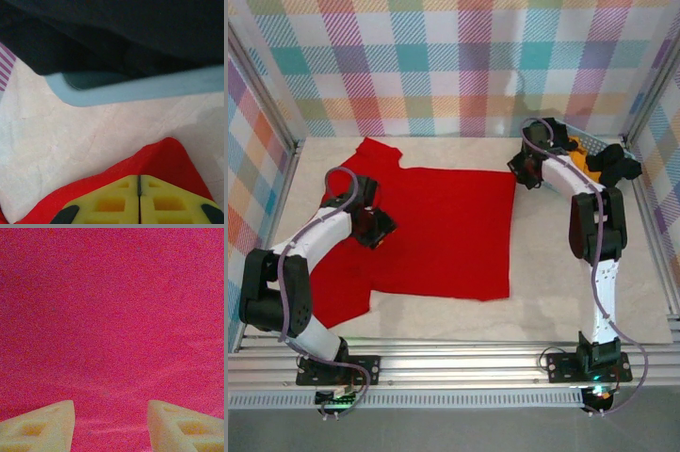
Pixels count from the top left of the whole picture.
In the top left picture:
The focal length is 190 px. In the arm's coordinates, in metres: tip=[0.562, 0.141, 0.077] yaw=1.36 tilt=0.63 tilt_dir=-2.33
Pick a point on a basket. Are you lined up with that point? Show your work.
Basket: pixel (176, 85)
Going straight down, the gripper lands at: (173, 156)
Gap right in the picture ≈ 0.025 m
Gap up in the picture ≈ 0.048 m
Picture right, in the arm's axes = (cos(yaw), sin(yaw)) = (cos(1.36), sin(1.36)) = (0.209, 0.978)
Picture up, in the arm's axes = (-sin(yaw), cos(yaw)) = (-0.978, 0.209)
Move = gap right × picture right + gap up × picture up = 0.025 × (0.209, 0.978) + 0.048 × (-0.978, 0.209) = (-0.042, 0.034) m
New position = tip + move = (0.562, 0.141) + (-0.042, 0.034) = (0.520, 0.175) m
Length of the move = √((-0.042)² + 0.034²) = 0.054 m
Lined up (within 0.02 m)? 0.054 ≥ 0.02, so no
